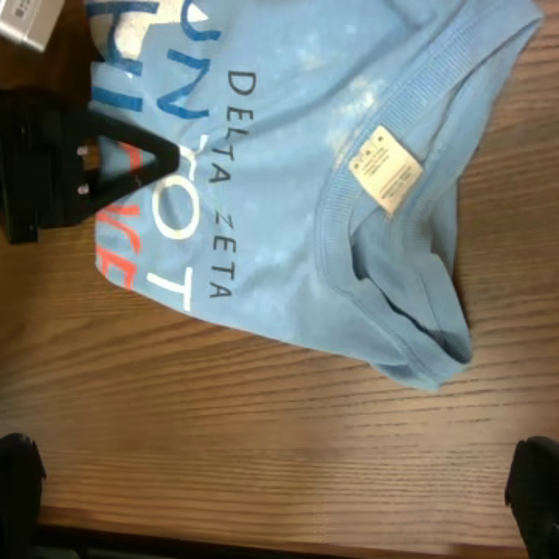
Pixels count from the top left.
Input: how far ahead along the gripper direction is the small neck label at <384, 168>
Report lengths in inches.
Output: 7.9
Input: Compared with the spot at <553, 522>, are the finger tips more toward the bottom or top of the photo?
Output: top
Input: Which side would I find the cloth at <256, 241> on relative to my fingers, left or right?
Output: left
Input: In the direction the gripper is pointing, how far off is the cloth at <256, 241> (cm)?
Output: 21.2
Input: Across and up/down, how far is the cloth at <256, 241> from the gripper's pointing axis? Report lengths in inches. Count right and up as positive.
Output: [-0.5, -1.4]
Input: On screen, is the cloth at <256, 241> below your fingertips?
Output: no
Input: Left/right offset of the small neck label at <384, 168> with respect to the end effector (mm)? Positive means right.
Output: +57
